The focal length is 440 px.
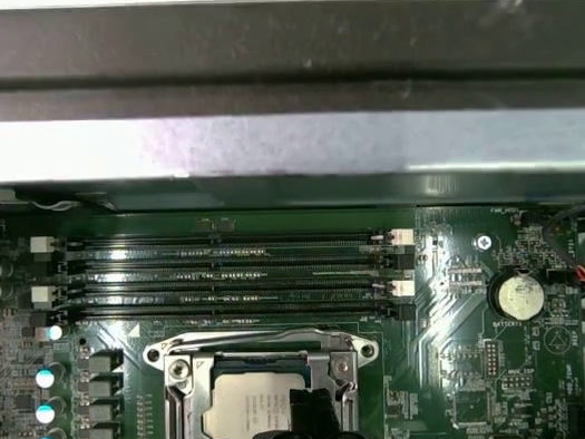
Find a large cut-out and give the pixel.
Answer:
[154, 355]

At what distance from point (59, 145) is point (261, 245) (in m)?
0.148

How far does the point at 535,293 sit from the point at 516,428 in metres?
0.061

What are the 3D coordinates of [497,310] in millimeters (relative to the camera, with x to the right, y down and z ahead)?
(90, 40, 192)

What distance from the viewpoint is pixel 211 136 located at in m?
0.047

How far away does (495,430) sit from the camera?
192mm

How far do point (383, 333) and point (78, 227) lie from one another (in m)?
0.143

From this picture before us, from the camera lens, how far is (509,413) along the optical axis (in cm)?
19.2

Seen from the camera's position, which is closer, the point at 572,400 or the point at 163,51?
the point at 163,51

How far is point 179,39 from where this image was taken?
0.046 m

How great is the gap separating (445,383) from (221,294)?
0.106 m

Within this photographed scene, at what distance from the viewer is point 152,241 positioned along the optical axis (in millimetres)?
193

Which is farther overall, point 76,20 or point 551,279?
point 551,279

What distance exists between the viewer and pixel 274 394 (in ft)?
0.603

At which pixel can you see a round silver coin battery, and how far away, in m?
[519, 292], 0.189 m

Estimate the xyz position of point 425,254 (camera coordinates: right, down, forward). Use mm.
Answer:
(59, 16, 196)

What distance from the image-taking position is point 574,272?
19.1 cm

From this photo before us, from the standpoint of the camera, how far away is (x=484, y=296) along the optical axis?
0.195 metres
